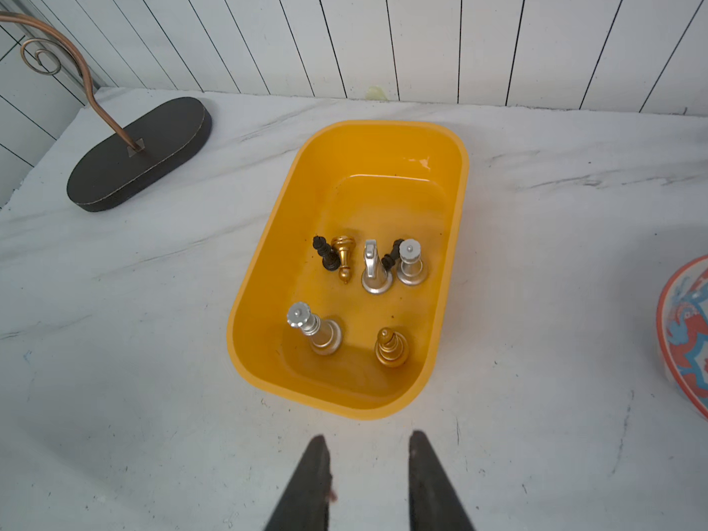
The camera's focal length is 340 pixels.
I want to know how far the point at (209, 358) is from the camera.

338 millimeters

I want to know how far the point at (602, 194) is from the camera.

310 millimeters

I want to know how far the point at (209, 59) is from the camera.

509 millimeters

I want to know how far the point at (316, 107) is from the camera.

467 millimeters

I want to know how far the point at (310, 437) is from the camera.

282 millimeters

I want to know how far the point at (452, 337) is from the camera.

288 millimeters

